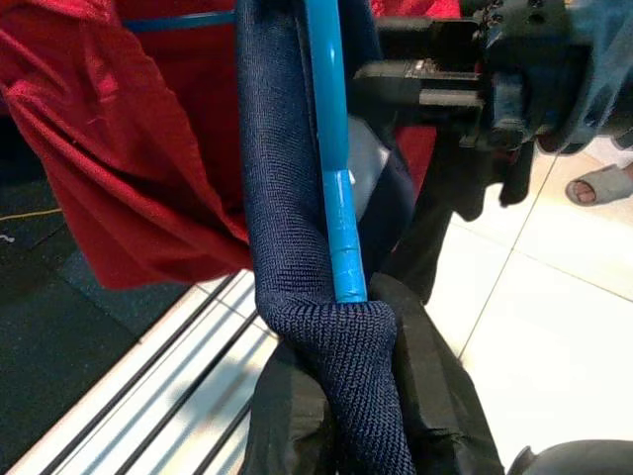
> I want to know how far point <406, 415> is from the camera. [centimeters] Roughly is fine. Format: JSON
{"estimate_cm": 7}
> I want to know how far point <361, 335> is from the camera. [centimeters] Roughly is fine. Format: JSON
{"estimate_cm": 7}
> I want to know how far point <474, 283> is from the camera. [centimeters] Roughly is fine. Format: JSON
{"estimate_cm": 99}
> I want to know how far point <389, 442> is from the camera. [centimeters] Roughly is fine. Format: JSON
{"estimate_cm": 6}
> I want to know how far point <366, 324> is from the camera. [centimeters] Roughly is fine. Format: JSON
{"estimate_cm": 7}
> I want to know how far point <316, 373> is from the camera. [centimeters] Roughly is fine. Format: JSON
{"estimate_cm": 7}
